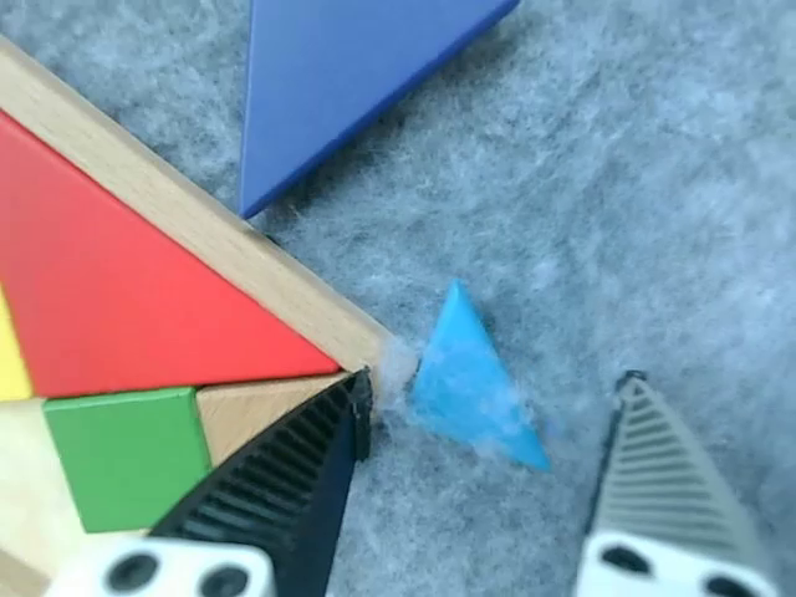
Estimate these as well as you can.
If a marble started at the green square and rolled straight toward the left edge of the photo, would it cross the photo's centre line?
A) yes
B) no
B)
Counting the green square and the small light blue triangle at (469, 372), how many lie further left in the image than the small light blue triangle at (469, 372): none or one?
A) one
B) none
A)
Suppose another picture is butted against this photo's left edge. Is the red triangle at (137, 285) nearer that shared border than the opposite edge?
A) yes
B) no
A)
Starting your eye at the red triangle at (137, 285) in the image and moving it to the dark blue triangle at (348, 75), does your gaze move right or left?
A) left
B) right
B)
